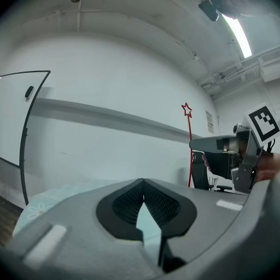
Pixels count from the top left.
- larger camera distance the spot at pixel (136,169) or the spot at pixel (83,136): spot at pixel (136,169)
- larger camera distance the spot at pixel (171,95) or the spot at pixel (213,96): spot at pixel (213,96)
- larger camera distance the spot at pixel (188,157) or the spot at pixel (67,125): spot at pixel (188,157)
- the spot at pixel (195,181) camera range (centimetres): 84.6
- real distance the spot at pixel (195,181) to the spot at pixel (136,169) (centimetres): 76.5
